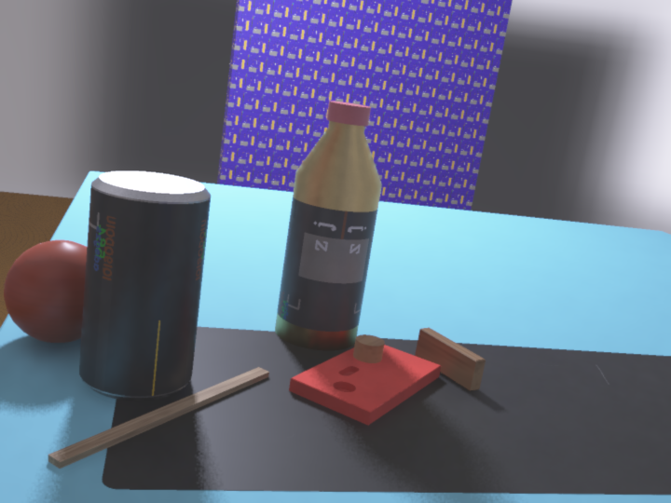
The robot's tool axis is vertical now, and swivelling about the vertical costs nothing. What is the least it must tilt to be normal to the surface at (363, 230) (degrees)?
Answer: 90
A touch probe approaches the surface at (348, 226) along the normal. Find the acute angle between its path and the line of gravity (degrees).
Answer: 90
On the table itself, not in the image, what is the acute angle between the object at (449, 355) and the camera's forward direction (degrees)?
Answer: 36
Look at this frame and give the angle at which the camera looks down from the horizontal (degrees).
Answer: 14
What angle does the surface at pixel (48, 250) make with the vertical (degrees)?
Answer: 68
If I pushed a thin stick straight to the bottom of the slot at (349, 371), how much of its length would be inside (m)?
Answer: 0.004
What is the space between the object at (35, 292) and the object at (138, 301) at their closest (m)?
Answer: 0.010
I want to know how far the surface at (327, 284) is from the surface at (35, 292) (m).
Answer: 0.191
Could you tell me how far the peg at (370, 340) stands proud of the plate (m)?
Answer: 0.013
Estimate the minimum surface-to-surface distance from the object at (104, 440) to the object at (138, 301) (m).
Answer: 0.008
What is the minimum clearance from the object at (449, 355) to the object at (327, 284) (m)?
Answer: 0.046
